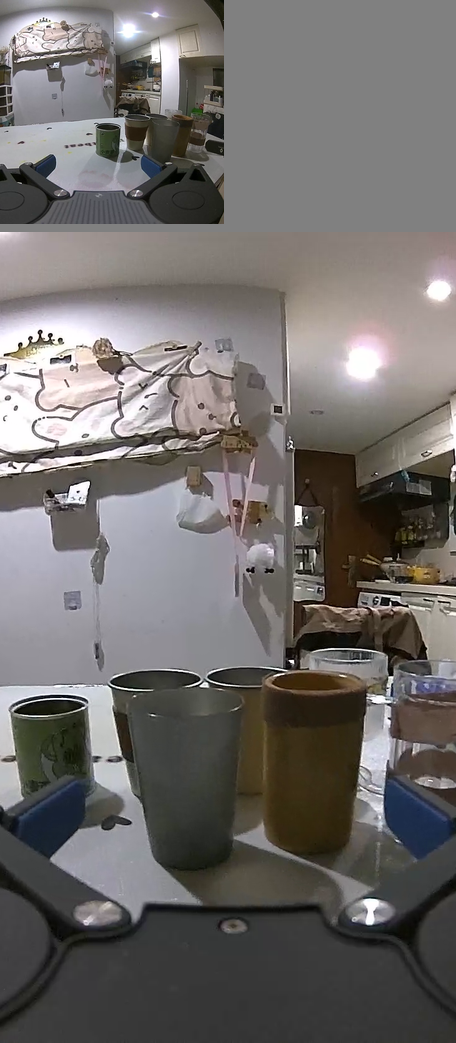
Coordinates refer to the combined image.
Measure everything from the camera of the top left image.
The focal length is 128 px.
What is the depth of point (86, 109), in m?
1.346
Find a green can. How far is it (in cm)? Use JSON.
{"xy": [107, 140], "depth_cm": 33.8}
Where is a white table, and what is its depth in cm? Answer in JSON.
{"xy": [30, 148], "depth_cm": 38.9}
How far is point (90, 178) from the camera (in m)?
0.262
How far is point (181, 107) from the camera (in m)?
1.633
